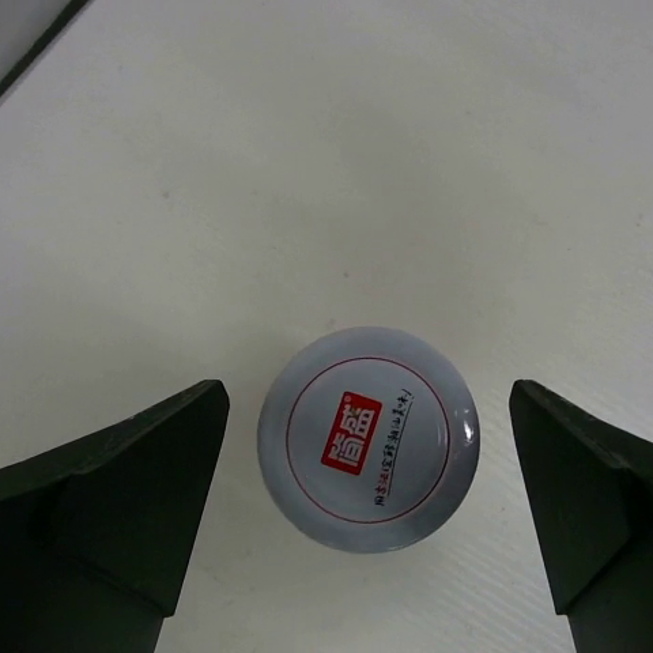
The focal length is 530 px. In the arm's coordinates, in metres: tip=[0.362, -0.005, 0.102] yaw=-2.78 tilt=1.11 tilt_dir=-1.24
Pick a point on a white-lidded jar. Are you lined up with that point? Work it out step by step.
White-lidded jar: pixel (366, 456)
Spot straight below the gripper: (366, 393)
Error right in the picture ≈ 0.000 m
Error up in the picture ≈ -0.017 m
Picture right, in the arm's axes = (cos(yaw), sin(yaw)) = (cos(-2.78), sin(-2.78)) = (-0.935, -0.354)
Picture up, in the arm's axes = (-sin(yaw), cos(yaw)) = (0.354, -0.935)
Move = error right × picture right + error up × picture up = 0.000 × (-0.935, -0.354) + (-0.017) × (0.354, -0.935) = (-0.006, 0.016) m
New position = tip + move = (0.362, -0.005) + (-0.006, 0.016) = (0.356, 0.011) m
Length of the move = √((-0.006)² + 0.016²) = 0.017 m
Lined up (within 0.02 m)? 0.017 < 0.02, so yes
